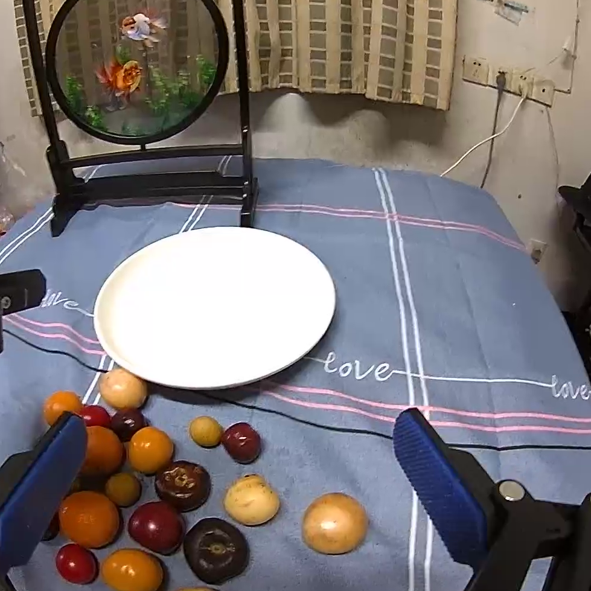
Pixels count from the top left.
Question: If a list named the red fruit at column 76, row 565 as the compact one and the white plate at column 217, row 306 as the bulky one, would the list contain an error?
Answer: no

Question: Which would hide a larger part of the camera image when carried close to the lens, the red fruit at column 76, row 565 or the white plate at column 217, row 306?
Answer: the white plate

